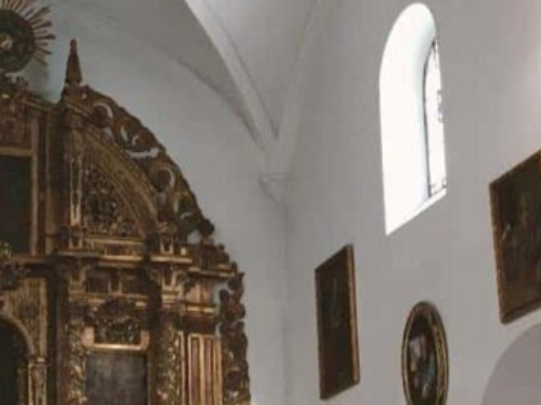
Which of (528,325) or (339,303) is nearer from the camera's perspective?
(528,325)

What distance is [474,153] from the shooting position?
41.9 ft

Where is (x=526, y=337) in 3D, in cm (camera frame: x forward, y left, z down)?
(1177, -192, 103)

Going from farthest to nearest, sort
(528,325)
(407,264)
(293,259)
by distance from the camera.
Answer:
(293,259)
(407,264)
(528,325)

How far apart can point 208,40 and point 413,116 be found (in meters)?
2.91

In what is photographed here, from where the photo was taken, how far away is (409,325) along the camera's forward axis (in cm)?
1366

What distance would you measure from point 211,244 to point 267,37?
2.30 m

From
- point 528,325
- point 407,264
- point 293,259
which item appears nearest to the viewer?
point 528,325

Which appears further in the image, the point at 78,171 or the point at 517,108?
the point at 78,171

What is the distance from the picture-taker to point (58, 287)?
15.7m

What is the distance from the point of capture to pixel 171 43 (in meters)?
16.9

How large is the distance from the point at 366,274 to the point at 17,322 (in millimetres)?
3625

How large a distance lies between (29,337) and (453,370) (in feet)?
15.6

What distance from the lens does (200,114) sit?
17011 mm

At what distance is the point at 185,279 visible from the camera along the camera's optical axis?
52.6ft

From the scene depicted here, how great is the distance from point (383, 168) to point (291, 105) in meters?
2.48

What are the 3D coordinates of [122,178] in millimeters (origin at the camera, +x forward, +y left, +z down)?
(16241, 1584, -258)

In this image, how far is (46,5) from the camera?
1679cm

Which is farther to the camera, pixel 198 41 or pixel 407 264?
pixel 198 41

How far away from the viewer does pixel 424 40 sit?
14.5 metres

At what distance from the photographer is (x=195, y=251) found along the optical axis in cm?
1619

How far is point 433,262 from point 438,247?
0.50 feet

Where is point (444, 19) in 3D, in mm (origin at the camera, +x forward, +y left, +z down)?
(13497, -1484, -1585)
